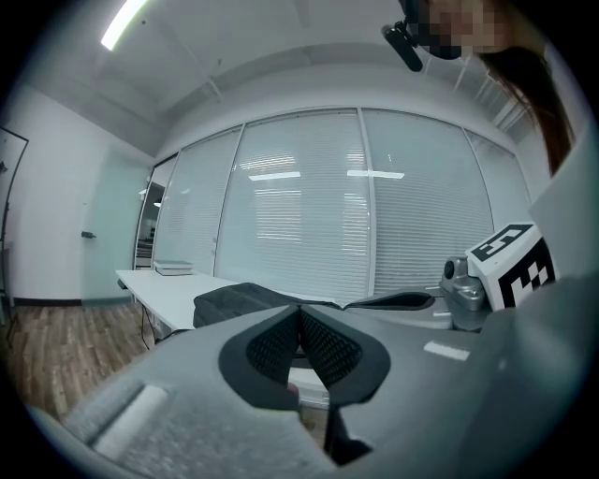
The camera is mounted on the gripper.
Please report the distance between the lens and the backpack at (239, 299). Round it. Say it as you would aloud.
Forty-one centimetres

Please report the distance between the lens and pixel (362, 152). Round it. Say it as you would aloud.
Eighty-nine centimetres

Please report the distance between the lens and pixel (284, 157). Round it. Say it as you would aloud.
One hundred two centimetres

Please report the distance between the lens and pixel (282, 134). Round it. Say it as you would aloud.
One hundred seven centimetres

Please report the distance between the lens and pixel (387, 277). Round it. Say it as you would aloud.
Seventy-three centimetres

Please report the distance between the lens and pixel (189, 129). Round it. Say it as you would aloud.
One hundred forty-eight centimetres

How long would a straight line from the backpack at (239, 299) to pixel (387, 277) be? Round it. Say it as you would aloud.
Seventy-seven centimetres

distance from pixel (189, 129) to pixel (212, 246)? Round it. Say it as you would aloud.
Two hundred centimetres

